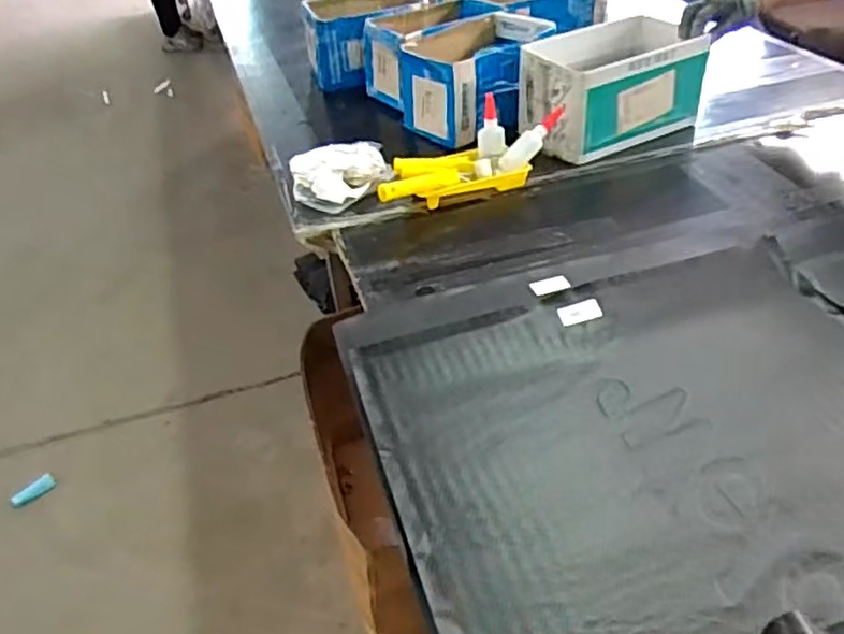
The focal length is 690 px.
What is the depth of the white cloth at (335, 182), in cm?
116.0
